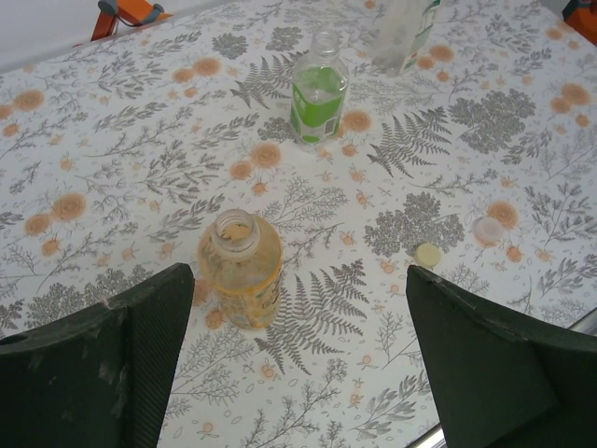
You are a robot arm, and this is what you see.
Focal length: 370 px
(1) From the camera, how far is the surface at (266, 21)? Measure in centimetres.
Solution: 62.4 cm
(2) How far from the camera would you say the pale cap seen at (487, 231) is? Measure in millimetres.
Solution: 454 mm
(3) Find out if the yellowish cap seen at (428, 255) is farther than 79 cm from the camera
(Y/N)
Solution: N
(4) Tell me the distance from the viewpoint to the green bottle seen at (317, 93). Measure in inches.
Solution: 16.4 in
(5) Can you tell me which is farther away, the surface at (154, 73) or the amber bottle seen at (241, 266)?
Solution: the surface at (154, 73)
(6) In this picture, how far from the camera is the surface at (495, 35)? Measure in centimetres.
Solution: 63.4 cm
